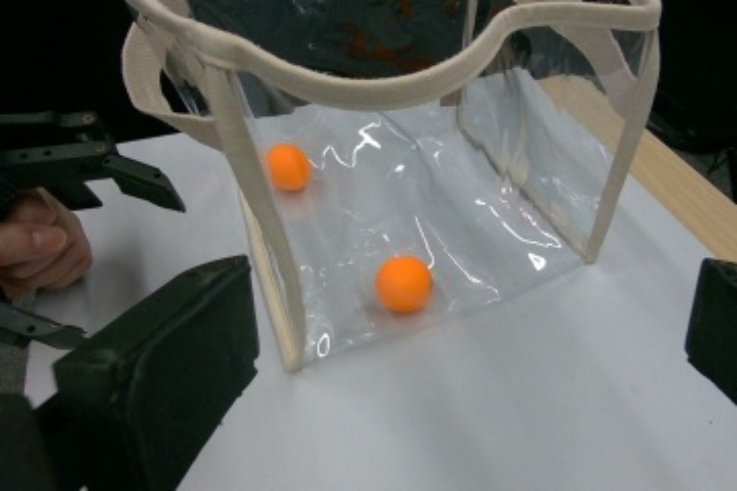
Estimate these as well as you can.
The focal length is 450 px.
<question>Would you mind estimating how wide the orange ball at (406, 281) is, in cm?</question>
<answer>3.8cm</answer>
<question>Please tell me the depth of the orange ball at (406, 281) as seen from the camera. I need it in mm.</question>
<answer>294mm</answer>
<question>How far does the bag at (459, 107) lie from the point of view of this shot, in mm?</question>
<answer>445mm</answer>
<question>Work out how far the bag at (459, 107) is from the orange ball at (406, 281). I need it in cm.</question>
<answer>22.5cm</answer>
